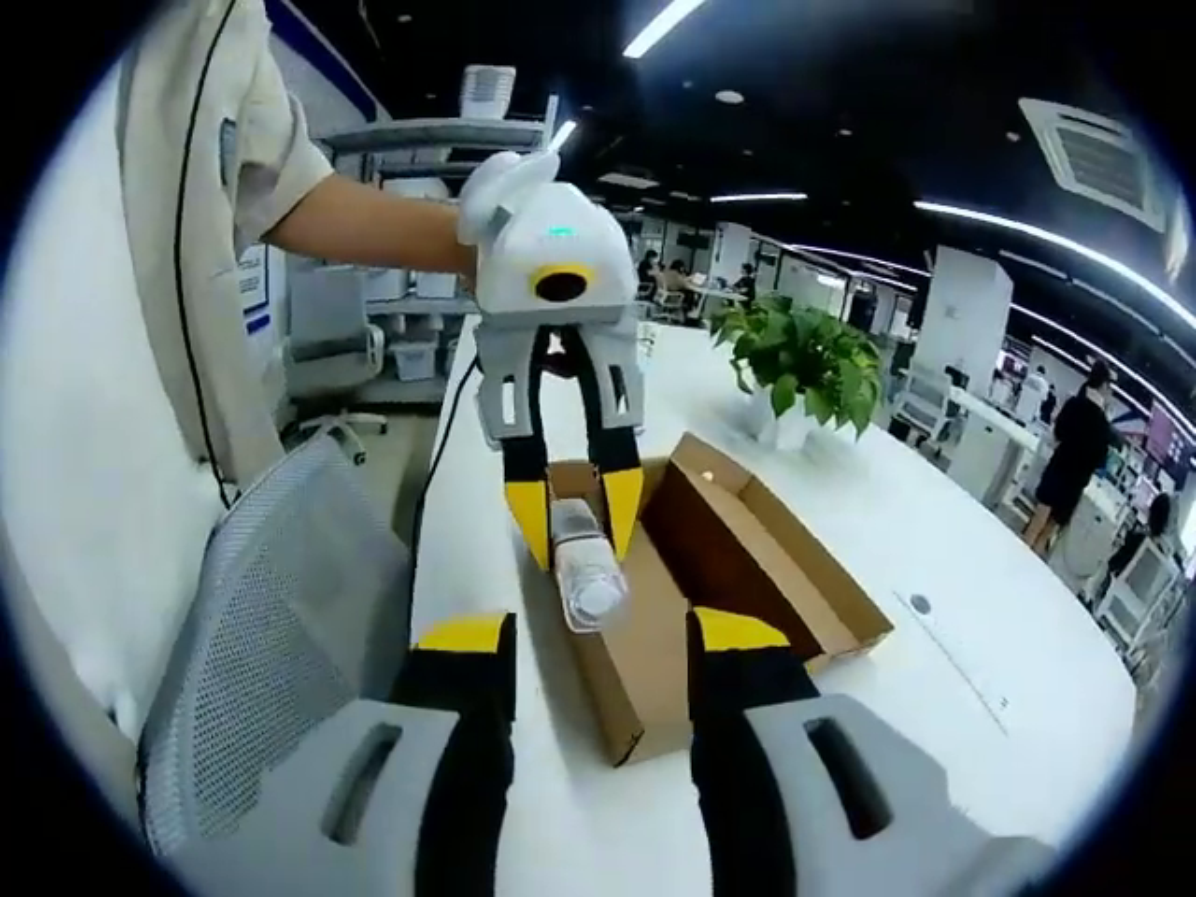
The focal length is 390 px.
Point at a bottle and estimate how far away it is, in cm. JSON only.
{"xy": [591, 583], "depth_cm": 15.0}
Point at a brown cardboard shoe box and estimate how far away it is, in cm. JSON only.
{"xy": [716, 542], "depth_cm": 36.5}
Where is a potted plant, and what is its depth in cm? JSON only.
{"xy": [815, 369], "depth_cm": 61.8}
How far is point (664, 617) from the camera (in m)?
0.352
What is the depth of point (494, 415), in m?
0.193
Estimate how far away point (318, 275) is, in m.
1.564
